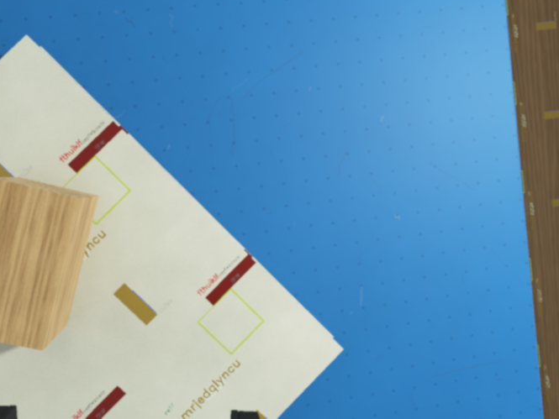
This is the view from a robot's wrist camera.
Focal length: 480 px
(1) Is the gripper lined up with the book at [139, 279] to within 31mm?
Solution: Yes.
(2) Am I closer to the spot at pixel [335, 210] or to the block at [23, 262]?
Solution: The block at [23, 262].
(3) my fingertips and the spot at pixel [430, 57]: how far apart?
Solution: 231mm.
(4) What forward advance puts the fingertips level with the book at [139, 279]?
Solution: 90mm.
